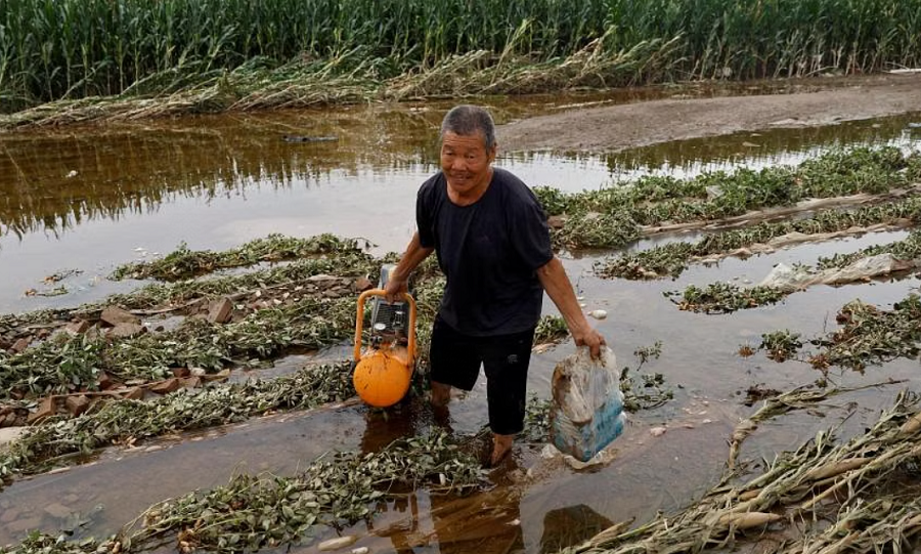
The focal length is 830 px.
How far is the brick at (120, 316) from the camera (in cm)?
561.3
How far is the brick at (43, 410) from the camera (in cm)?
436.7
